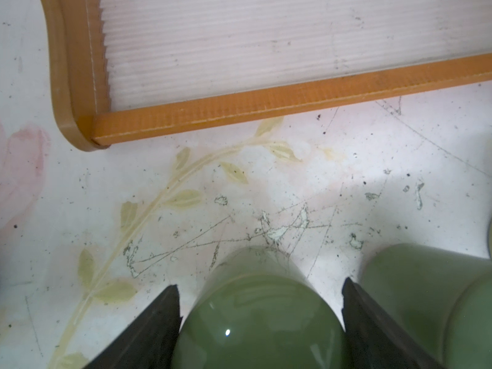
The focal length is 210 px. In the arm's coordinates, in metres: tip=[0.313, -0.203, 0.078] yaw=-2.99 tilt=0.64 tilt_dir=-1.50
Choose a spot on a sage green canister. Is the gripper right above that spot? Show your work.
Sage green canister: at (478, 309)
Spot straight below the gripper: (256, 264)
Offset right in the image: about 0.092 m
Offset up in the image: about -0.003 m
Image right, in the arm's axes = (cos(yaw), sin(yaw)) = (cos(-2.99), sin(-2.99)) = (-0.989, -0.151)
Image up, in the arm's axes = (-sin(yaw), cos(yaw)) = (0.151, -0.989)
Move = offset right * image right + offset up * image up = 0.092 * (-0.989, -0.151) + (-0.003) * (0.151, -0.989) = (-0.091, -0.011) m
Goal = tip + move = (0.313, -0.203) + (-0.091, -0.011) = (0.222, -0.214) m
Length of the move = sqrt((-0.091)^2 + (-0.011)^2) = 0.092 m
Lined up (within 0.02 m)? 0.092 >= 0.02, so no
